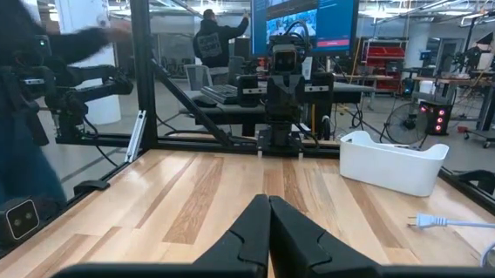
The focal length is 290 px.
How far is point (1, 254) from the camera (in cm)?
36.2
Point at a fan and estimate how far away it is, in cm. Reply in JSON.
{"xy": [404, 127], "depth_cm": 375.3}
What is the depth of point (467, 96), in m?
4.516
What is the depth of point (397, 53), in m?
4.391
